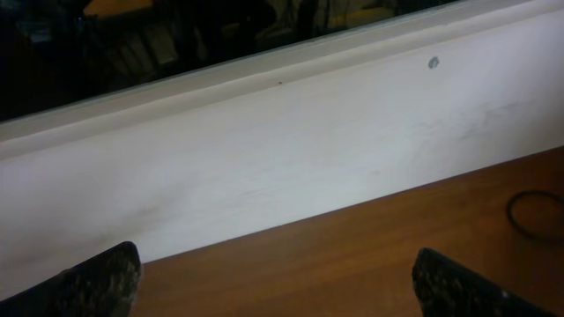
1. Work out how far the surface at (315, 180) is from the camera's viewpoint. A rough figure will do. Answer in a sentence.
The surface at (315, 180) sits about 57 cm away.
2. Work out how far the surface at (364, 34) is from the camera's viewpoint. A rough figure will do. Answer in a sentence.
The surface at (364, 34) sits about 41 cm away.
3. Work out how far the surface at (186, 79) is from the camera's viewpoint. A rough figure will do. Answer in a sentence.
The surface at (186, 79) sits about 41 cm away.
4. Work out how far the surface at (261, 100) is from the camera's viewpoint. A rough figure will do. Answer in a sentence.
The surface at (261, 100) sits about 42 cm away.
